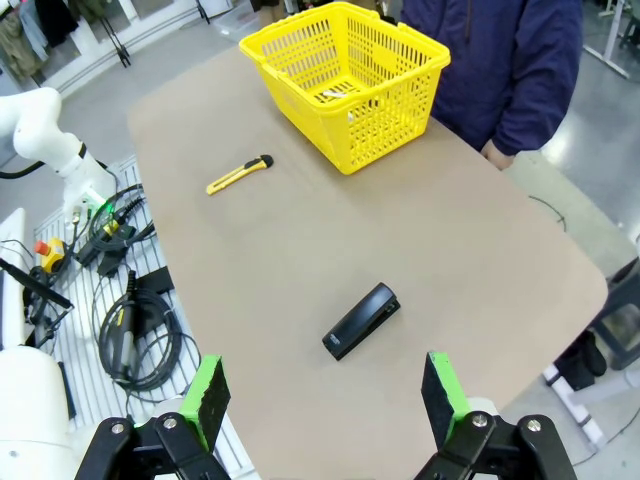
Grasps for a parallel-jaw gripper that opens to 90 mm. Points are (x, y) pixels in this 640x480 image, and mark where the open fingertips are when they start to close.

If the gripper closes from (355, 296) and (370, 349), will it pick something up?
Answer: Yes

